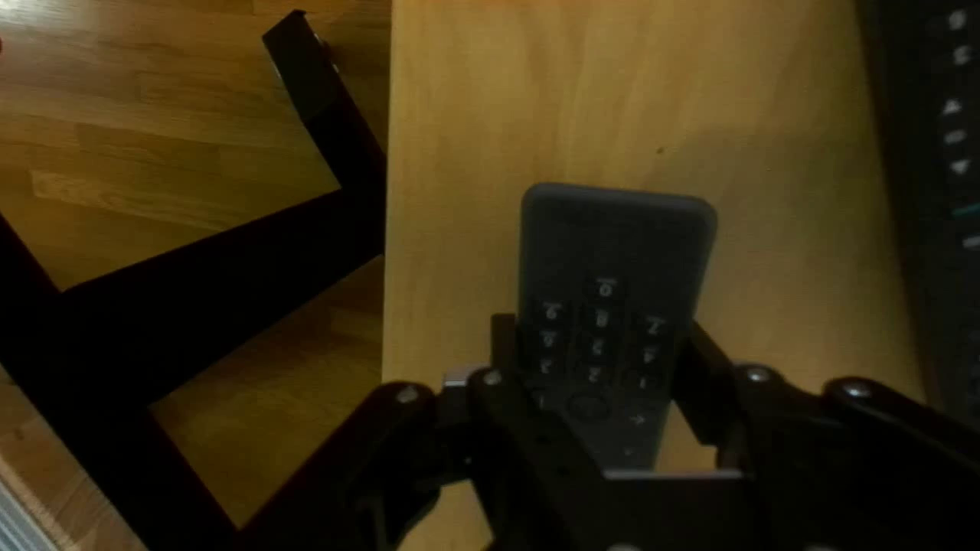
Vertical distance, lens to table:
18 cm
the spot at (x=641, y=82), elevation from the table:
0 cm
